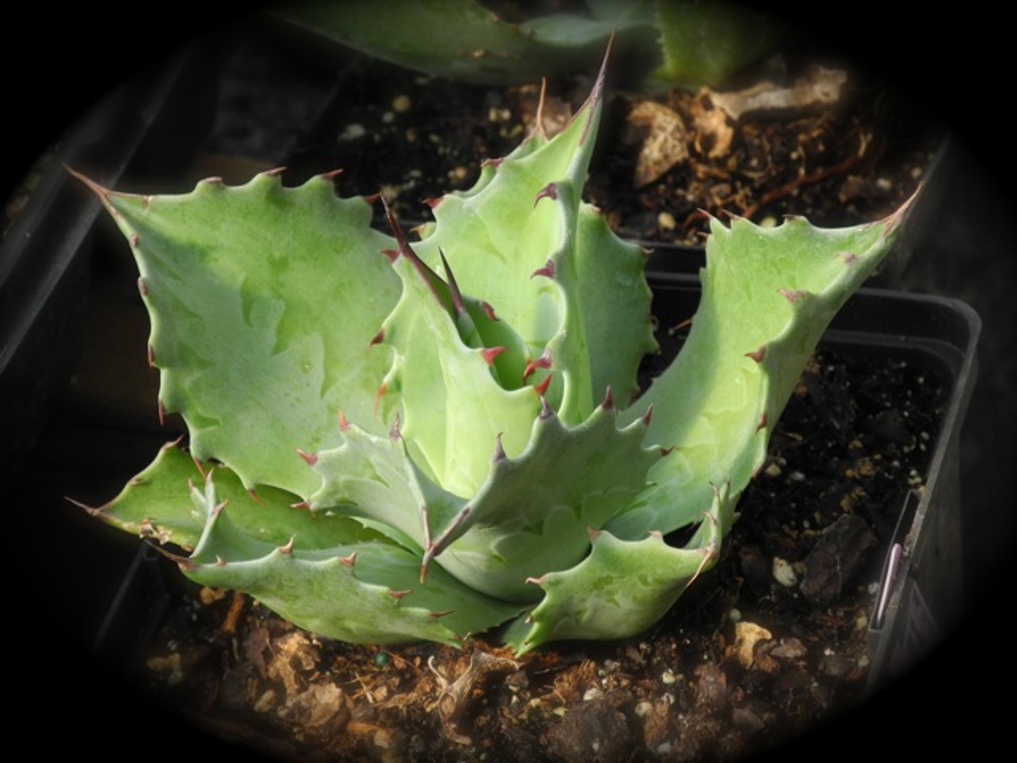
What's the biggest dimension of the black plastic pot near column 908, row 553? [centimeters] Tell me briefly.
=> Looks like 12.3 cm.
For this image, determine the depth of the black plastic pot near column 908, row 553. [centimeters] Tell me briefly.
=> Its depth is about 28.8 cm.
